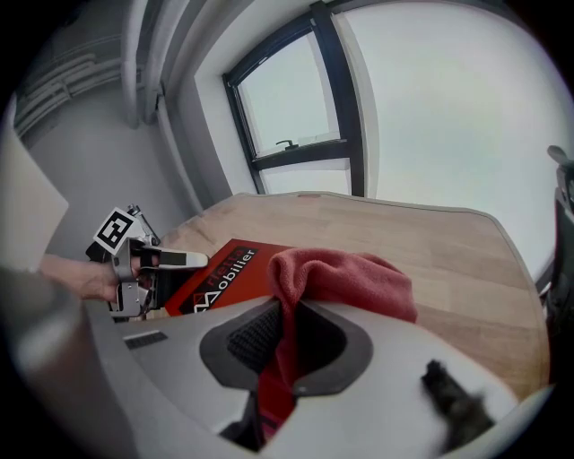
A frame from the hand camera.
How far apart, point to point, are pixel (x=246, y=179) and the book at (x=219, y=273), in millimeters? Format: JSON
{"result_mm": 1134}
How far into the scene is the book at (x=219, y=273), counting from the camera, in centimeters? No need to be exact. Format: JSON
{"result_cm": 18}
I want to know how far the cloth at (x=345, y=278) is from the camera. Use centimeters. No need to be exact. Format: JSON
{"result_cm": 9}
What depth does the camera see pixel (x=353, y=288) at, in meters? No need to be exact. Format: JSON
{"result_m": 0.09}
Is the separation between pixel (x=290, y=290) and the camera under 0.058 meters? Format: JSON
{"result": false}
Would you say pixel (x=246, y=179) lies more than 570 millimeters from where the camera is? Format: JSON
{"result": true}
